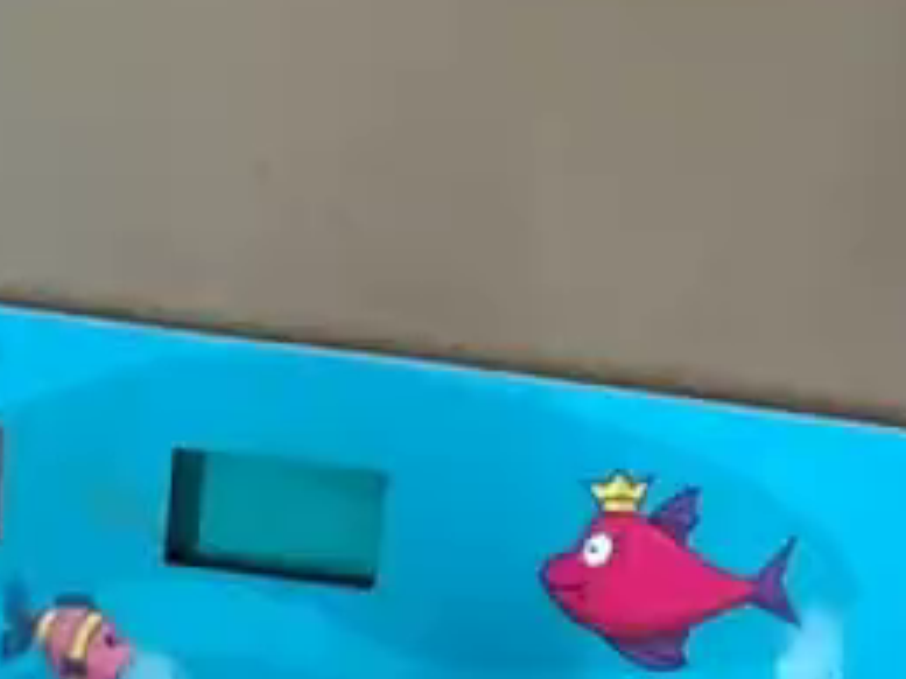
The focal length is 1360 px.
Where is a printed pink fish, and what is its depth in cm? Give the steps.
Pixel: (85, 649)
Edges: (5, 607), (124, 667)
Span in pixels = √((124 - 5)² + (667 - 607)²) = 133 px
Physical span ≈ 1.7 cm
Distance = focal length · physical span / span in pixels = 1360 · 1.7 / 133 = 17.4 cm
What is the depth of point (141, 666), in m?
0.174
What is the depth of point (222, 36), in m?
0.167
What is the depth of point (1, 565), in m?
0.172
